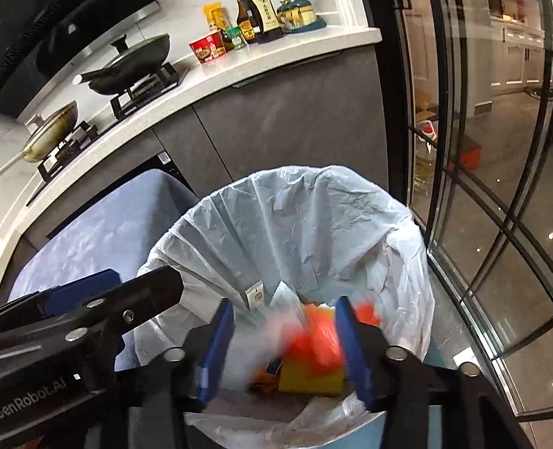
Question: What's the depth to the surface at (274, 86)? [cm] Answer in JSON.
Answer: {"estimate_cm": 58.4}

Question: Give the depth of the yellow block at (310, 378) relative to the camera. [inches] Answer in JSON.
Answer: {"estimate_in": 10.5}

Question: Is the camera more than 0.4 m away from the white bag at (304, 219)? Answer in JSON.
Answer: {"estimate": false}

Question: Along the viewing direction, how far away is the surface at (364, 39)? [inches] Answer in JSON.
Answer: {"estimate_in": 20.4}

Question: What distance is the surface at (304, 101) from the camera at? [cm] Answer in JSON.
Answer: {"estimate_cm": 62.9}

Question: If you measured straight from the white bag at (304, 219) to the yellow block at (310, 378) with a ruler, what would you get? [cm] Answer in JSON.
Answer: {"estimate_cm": 18.9}

